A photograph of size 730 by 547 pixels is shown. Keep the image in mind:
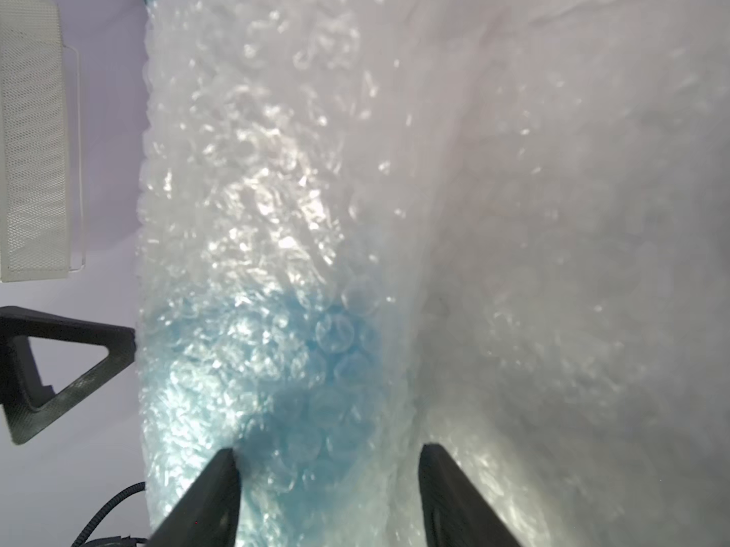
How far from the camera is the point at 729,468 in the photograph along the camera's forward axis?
0.074 m

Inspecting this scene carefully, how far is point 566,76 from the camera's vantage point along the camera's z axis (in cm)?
9.0

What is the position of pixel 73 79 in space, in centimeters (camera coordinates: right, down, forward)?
(-42.1, -26.1, 44.4)

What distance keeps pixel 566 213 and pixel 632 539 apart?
0.072 meters

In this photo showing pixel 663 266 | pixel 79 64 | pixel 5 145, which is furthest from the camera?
pixel 79 64

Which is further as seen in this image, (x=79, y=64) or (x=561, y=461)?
(x=79, y=64)

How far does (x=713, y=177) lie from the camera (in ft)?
0.241

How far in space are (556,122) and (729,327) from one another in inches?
2.09

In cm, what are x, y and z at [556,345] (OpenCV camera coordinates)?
(4.9, 1.8, 9.6)

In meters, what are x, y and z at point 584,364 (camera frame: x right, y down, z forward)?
(0.053, 0.021, 0.092)

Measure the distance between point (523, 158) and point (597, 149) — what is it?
1.6cm

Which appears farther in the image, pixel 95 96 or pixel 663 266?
pixel 95 96

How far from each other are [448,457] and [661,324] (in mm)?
54

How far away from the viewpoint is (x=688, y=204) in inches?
3.00

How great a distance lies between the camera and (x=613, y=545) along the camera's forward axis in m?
0.089

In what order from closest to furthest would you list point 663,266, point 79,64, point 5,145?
point 663,266
point 5,145
point 79,64

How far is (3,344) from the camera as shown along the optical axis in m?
0.162

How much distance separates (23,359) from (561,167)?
0.259 m

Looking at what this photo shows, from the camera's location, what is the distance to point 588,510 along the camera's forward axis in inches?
3.63

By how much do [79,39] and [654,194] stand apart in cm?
72.5

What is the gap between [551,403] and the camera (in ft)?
0.320

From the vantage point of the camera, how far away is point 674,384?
0.260ft

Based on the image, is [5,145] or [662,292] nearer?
[662,292]
